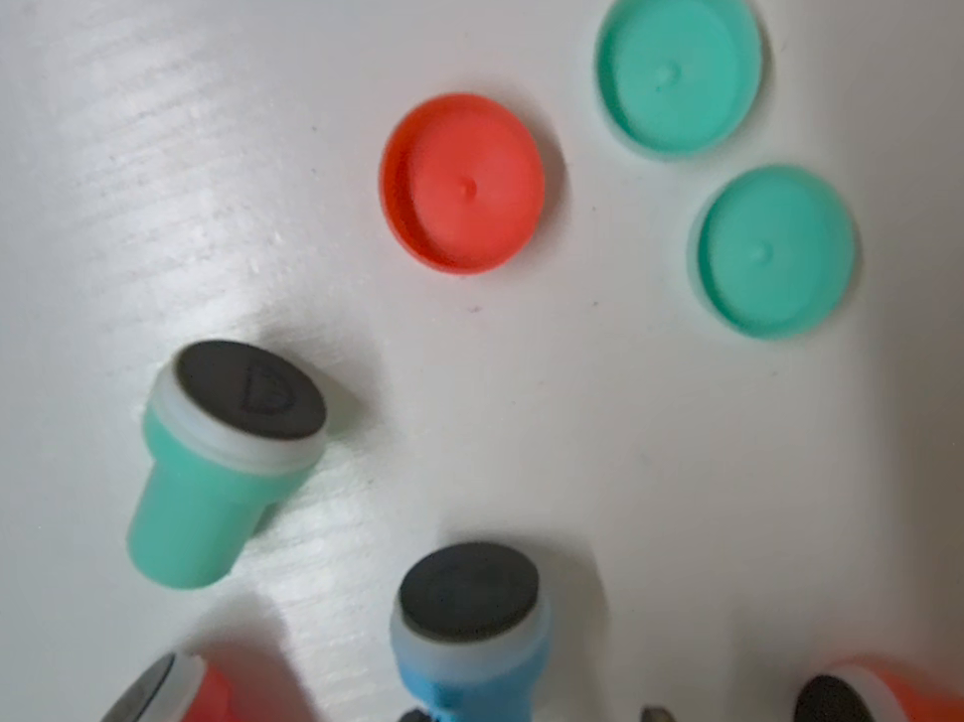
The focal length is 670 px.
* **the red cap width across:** 1.1 inches
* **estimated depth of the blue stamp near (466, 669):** 4.0 inches
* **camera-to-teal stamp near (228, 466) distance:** 3.8 inches
